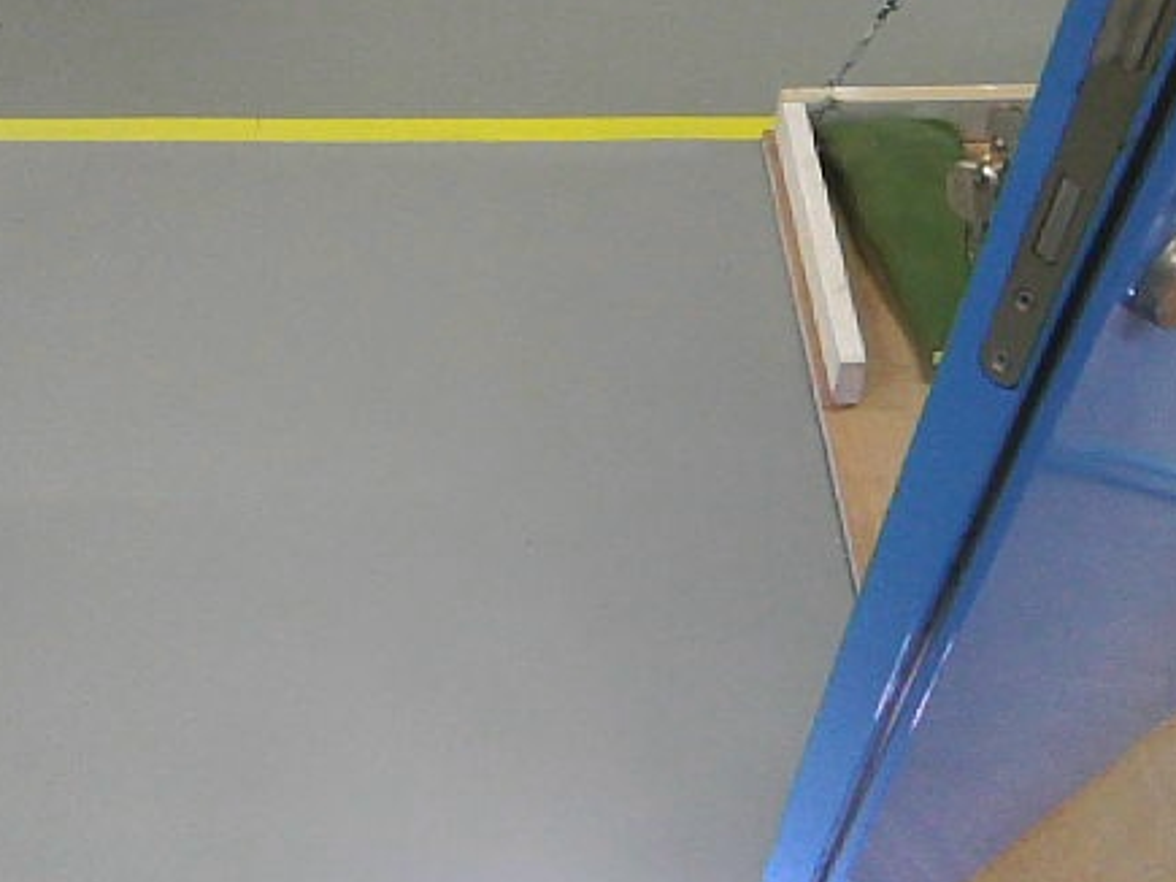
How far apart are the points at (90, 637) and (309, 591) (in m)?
0.252
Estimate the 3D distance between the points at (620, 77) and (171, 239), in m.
0.783
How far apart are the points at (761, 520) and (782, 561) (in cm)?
5.8
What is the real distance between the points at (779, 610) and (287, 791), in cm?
57.0
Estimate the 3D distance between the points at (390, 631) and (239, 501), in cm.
26.1
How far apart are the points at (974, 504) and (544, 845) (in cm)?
86.7
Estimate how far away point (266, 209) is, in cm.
192.1
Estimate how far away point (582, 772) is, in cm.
137.4
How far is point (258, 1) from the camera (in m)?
2.243
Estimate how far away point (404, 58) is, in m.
2.136
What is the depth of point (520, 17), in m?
2.278
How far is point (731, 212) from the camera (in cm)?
193.6
